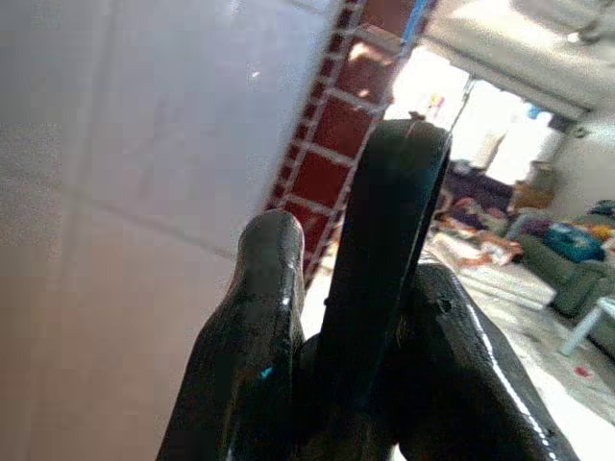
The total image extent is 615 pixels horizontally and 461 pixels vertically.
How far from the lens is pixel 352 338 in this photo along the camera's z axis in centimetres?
6.3

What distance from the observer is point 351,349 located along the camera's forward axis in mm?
63

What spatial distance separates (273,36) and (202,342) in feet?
1.026

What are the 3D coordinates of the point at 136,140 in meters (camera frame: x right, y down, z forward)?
(-0.159, -0.082, 0.361)

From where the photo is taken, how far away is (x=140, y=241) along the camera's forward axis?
0.398 m

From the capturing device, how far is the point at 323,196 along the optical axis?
1.197ft

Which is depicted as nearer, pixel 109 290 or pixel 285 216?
pixel 285 216

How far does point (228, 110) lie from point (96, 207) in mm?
167

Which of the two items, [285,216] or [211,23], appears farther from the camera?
[211,23]

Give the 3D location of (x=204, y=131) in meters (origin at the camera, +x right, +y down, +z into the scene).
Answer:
(-0.095, -0.090, 0.355)

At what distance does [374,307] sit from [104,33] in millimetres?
369

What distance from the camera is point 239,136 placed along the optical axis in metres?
0.354

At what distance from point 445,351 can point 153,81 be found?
354 mm

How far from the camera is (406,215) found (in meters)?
0.061

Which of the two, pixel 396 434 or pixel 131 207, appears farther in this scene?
pixel 131 207

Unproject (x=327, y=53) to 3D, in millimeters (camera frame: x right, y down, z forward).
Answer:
(15, -145, 322)

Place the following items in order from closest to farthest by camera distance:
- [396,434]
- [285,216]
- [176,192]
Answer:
[396,434]
[285,216]
[176,192]

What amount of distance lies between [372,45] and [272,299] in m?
0.298

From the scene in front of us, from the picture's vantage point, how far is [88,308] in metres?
0.431

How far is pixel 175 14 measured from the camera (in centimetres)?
32.1

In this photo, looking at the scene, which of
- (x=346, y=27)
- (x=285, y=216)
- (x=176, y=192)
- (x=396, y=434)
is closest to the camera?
(x=396, y=434)

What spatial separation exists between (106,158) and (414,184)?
0.377m

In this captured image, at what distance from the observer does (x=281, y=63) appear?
330 millimetres
